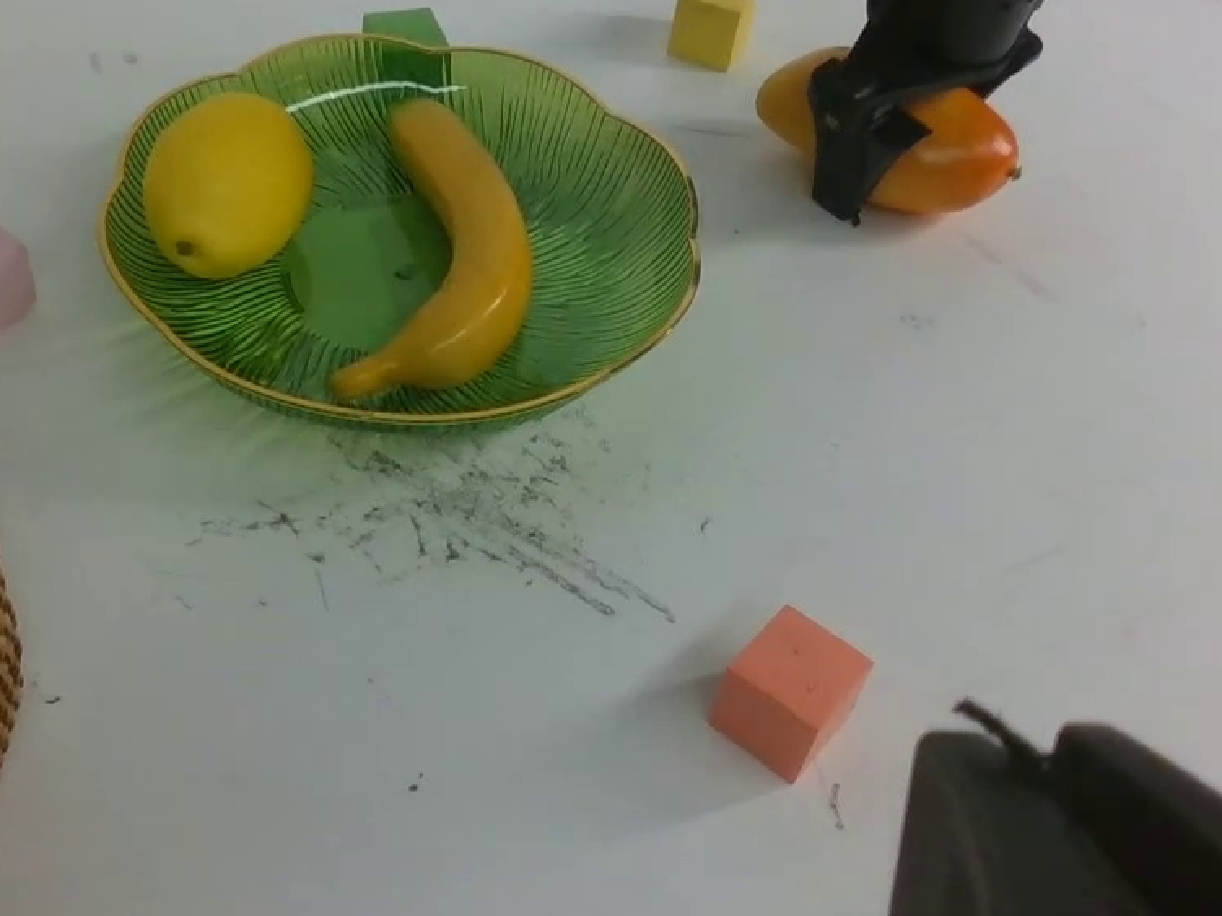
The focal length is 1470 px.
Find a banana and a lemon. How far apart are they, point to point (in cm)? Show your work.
Banana: at (454, 337), depth ≈ 57.1 cm
Lemon: at (230, 163), depth ≈ 58.6 cm
Difference across the image ≈ 11.4 cm
Depth difference = 58.6 − 57.1 = 1.5 cm
Total distance = √(difference across the image² + depth difference²) = √(11.4² + 1.5²) = 11.5 cm
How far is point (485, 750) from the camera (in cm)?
47.7
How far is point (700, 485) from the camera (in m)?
0.567
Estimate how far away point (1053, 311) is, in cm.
65.7
